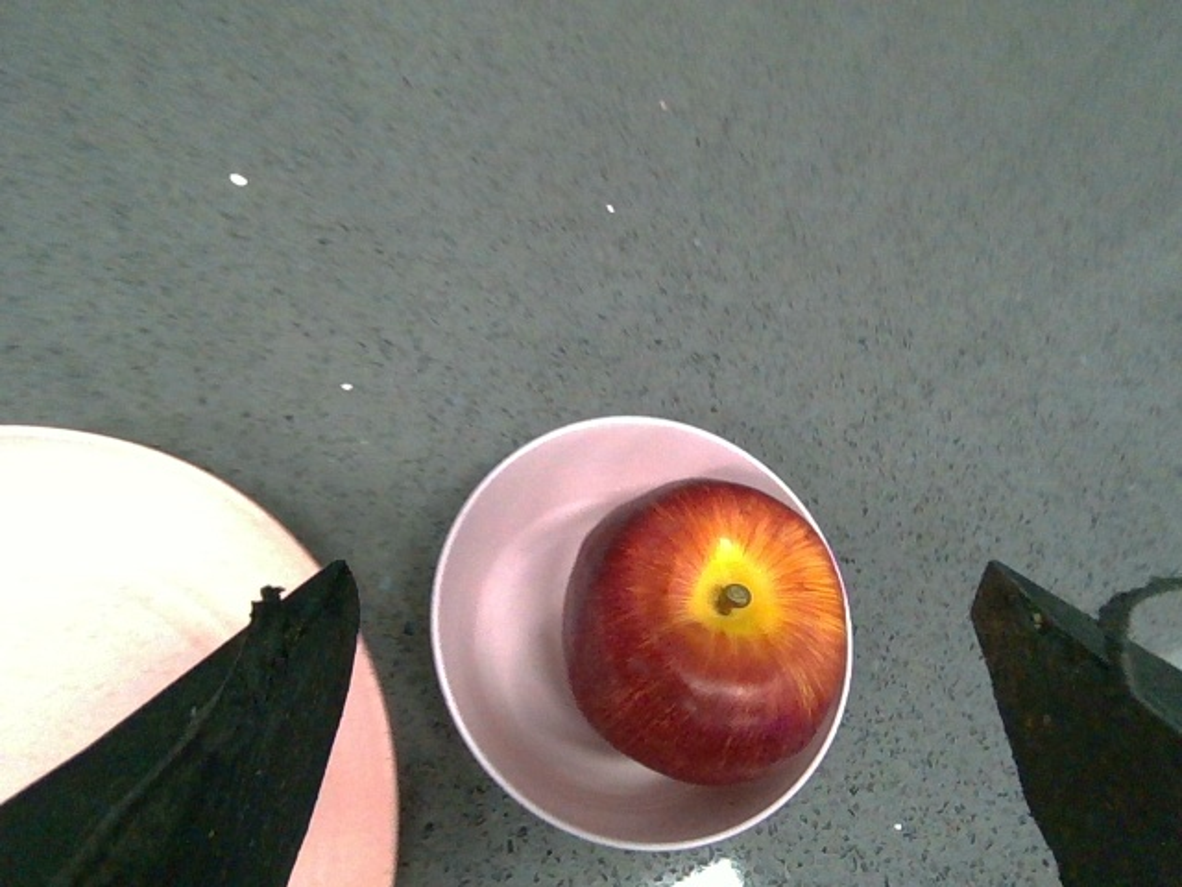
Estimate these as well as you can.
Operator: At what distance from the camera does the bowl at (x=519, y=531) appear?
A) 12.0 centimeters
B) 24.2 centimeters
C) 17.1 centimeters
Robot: B) 24.2 centimeters
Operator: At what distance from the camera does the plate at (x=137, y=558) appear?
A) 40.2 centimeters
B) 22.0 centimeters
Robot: B) 22.0 centimeters
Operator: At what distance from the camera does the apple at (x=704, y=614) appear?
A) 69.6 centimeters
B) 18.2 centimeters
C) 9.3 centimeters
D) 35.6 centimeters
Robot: B) 18.2 centimeters
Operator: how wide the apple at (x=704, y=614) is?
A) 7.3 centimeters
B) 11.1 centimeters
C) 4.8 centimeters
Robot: A) 7.3 centimeters
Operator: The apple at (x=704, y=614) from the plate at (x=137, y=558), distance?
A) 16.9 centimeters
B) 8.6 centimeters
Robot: A) 16.9 centimeters
